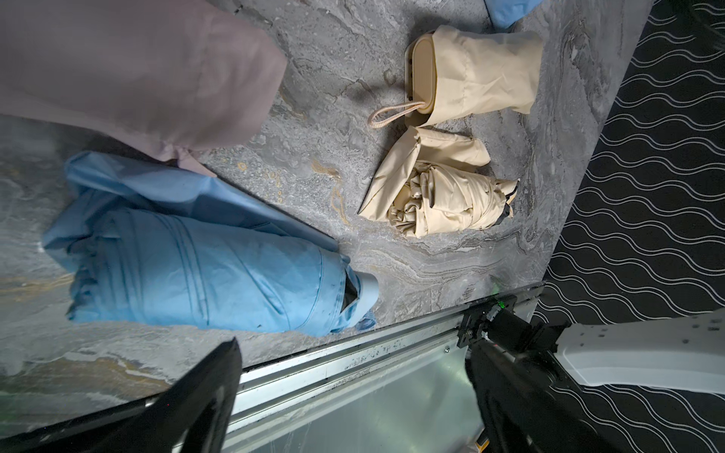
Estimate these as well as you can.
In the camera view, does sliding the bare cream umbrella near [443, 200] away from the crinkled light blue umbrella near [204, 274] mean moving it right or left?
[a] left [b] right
[b] right
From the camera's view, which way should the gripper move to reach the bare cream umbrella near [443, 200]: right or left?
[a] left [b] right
[b] right
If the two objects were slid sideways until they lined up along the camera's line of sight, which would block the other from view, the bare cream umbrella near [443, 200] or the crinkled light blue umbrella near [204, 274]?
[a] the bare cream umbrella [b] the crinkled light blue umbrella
[b] the crinkled light blue umbrella
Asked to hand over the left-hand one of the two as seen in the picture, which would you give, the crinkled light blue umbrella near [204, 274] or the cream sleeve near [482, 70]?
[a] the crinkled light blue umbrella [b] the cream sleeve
[a] the crinkled light blue umbrella
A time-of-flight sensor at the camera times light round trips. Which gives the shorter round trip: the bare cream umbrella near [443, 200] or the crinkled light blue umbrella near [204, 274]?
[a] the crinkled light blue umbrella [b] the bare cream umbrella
[a] the crinkled light blue umbrella
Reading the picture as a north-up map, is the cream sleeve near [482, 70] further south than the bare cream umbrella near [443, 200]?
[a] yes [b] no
[b] no
